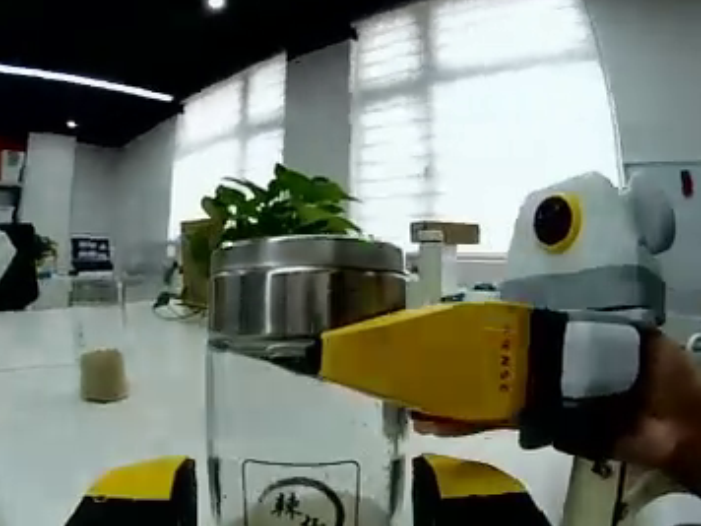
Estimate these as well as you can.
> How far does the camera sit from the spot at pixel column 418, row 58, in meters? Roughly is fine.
Estimated at 2.52 m.
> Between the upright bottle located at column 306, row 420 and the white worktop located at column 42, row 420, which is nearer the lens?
The upright bottle is nearer.
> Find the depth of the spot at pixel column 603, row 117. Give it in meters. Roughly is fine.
About 1.89 m.
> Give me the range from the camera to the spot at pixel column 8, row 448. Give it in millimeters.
I'd estimate 207 mm.
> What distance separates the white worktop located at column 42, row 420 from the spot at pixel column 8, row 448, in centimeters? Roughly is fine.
I get 6 cm.
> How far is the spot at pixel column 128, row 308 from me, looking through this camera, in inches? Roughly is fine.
That's 41 in.
